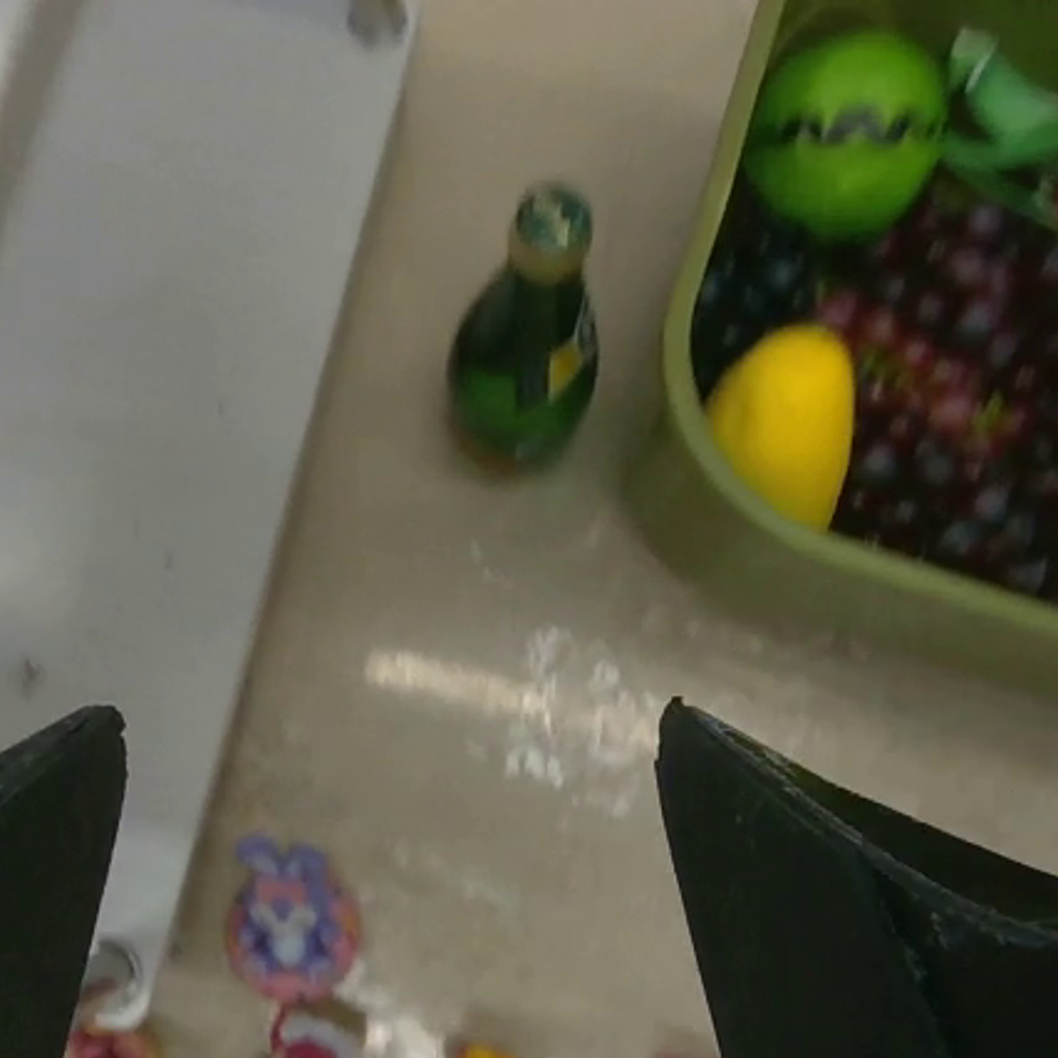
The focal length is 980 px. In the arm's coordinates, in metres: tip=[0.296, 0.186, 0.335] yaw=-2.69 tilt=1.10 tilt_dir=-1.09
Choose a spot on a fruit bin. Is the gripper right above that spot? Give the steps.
Fruit bin: at (1046, 642)
Where the gripper would land: (430, 796)
Gap right in the image ≈ 0.216 m
Gap up in the image ≈ 0.046 m
Image right, in the arm's axes = (cos(yaw), sin(yaw)) = (cos(-2.69), sin(-2.69)) = (-0.900, -0.436)
Image up, in the arm's axes = (-sin(yaw), cos(yaw)) = (0.436, -0.900)
Move = gap right × image right + gap up × image up = 0.216 × (-0.900, -0.436) + 0.046 × (0.436, -0.900) = (-0.174, -0.136) m
Goal = tip + move = (0.296, 0.186) + (-0.174, -0.136) = (0.122, 0.050) m
Distance to move = √((-0.174)² + (-0.136)²) = 0.221 m
Lined up (within 0.02 m)? 0.221 ≥ 0.02, so no
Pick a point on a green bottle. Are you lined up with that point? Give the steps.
Green bottle: at (521, 360)
Where the gripper would land: (430, 796)
Gap right in the image ≈ 0.040 m
Gap up in the image ≈ 0.164 m
Image right, in the arm's axes = (cos(yaw), sin(yaw)) = (cos(-2.69), sin(-2.69)) = (-0.900, -0.436)
Image up, in the arm's axes = (-sin(yaw), cos(yaw)) = (0.436, -0.900)
Move = gap right × image right + gap up × image up = 0.040 × (-0.900, -0.436) + 0.164 × (0.436, -0.900) = (0.036, -0.165) m
Goal = tip + move = (0.296, 0.186) + (0.036, -0.165) = (0.332, 0.021) m
Distance to move = √(0.036² + (-0.165)²) = 0.169 m
Lined up (within 0.02 m)? 0.169 ≥ 0.02, so no
